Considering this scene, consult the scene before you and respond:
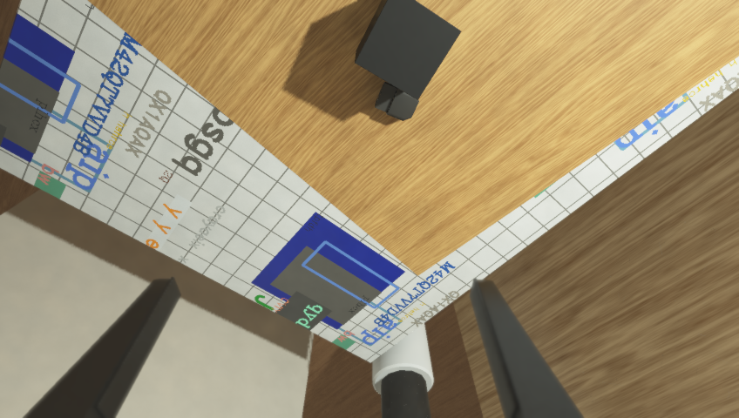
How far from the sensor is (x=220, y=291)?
0.708 meters

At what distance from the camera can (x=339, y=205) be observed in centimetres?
40.9

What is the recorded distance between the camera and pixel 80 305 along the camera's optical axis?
532mm

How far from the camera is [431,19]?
262 millimetres

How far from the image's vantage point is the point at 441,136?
0.367 metres

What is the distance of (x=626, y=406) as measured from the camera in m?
0.514

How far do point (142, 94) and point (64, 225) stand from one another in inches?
15.48

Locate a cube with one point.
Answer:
(405, 44)

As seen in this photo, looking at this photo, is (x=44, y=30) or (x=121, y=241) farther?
(x=121, y=241)

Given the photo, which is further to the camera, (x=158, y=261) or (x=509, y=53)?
(x=158, y=261)

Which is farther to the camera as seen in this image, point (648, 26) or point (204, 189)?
point (204, 189)

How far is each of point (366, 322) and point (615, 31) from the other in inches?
16.47

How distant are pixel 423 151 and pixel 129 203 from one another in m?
0.321

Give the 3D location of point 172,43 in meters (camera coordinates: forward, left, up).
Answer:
(0.321, 0.168, 0.142)

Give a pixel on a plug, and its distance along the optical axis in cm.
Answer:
(396, 102), 33.3 cm

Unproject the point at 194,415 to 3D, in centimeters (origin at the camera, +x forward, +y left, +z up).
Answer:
(53.4, 24.9, -29.5)

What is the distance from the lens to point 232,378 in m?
0.608

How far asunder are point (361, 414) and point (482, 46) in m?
2.137

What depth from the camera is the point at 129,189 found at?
39.7 centimetres
